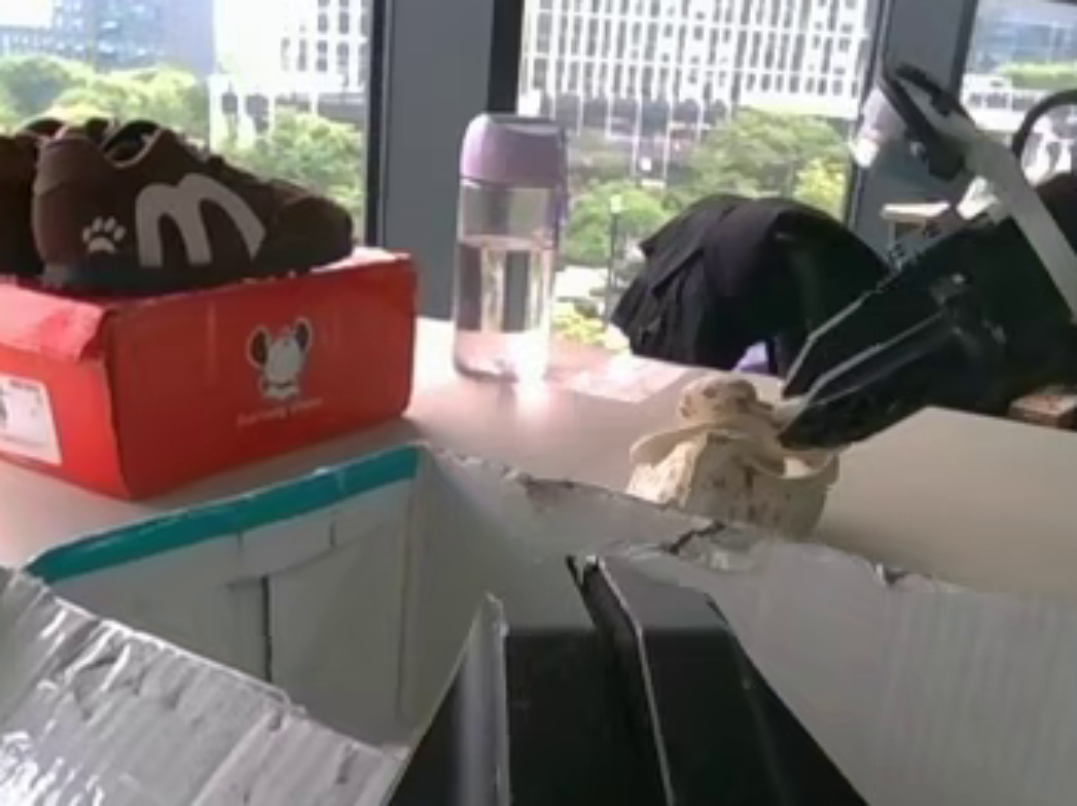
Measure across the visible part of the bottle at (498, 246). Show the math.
Physical span ≈ 6.1 cm
Edges: (458, 244), (557, 249)
Span in pixels = √((557 − 458)² + (249 − 244)²) = 99 px
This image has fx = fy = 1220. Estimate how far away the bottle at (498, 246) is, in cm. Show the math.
Depth = focal length × physical span ÷ span in pixels = 1220 × 6.1 ÷ 99 = 75.2 cm
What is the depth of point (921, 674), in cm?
26.0
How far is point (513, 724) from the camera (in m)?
0.07
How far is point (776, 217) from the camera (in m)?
1.00
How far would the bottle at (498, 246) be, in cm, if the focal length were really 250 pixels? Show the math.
Depth = focal length × physical span ÷ span in pixels = 250 × 6.1 ÷ 99 = 15.4 cm
